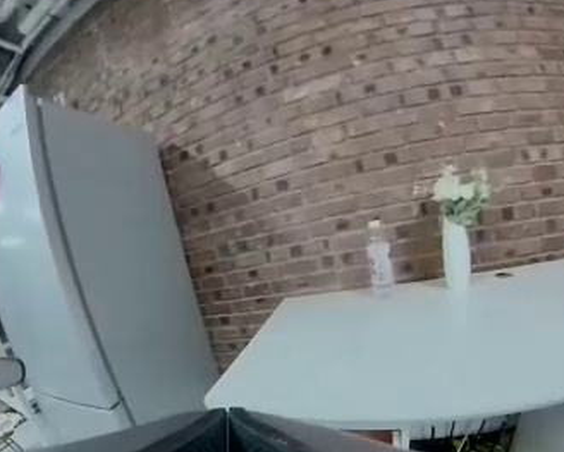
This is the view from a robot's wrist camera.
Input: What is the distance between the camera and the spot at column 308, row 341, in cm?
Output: I'd estimate 55.9 centimeters.
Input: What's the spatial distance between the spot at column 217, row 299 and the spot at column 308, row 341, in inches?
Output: Somewhere around 21.4 inches.
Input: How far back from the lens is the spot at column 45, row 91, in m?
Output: The spot at column 45, row 91 sits about 1.158 meters away.
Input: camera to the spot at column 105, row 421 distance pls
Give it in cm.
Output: 43.1 centimeters from the camera.
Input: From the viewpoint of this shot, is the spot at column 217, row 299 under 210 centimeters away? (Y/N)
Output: Y.
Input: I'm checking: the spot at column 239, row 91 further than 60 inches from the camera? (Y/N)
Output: N.
